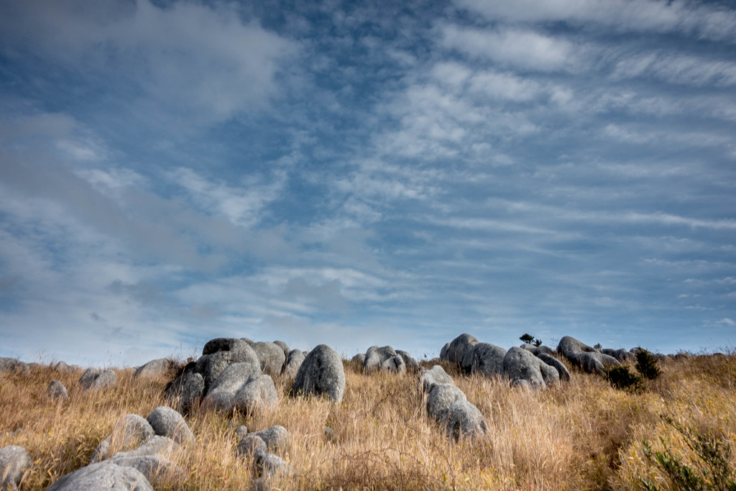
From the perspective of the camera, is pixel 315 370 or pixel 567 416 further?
pixel 315 370

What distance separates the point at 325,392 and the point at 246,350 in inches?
122

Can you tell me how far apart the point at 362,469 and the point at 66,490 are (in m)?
3.19

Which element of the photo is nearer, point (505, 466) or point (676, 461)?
point (676, 461)

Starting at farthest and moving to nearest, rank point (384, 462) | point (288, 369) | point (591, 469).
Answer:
point (288, 369)
point (591, 469)
point (384, 462)

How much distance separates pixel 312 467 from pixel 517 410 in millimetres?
6301

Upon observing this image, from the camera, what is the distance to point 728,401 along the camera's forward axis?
934 cm

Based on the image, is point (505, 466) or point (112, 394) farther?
point (112, 394)

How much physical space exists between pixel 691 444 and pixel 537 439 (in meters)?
2.20

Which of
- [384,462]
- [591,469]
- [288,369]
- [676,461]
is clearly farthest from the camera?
[288,369]

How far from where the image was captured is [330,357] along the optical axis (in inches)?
483

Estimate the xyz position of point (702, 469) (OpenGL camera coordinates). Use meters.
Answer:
(4.24, -2.84, -5.21)

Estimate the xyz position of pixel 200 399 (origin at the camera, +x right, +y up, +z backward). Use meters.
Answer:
(-4.55, -4.17, -11.15)

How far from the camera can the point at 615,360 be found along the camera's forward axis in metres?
18.3

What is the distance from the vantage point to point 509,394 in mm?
11922

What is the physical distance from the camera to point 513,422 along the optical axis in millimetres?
8922

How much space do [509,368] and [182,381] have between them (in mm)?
11161

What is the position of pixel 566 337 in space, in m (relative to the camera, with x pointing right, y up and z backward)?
(10.49, -4.87, -21.78)

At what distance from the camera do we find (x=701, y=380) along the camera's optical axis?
13.6 m

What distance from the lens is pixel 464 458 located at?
673cm

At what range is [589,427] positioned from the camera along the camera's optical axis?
9055 millimetres

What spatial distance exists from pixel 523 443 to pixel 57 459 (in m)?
7.20

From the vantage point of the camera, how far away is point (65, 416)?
8359 millimetres
